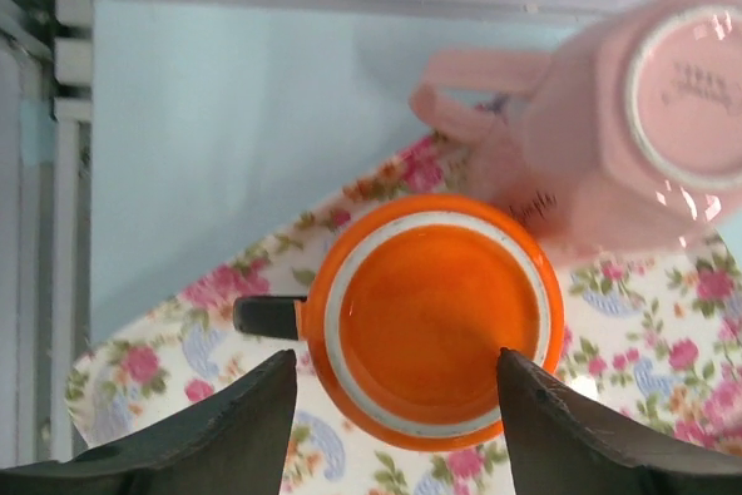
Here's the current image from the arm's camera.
Is the pink mug less than 20 centimeters from the gripper's fingertips? Return a boolean.
true

In this image, is the floral tray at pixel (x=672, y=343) less than 8 centimeters from the tips of the fingers? Return a boolean.
false

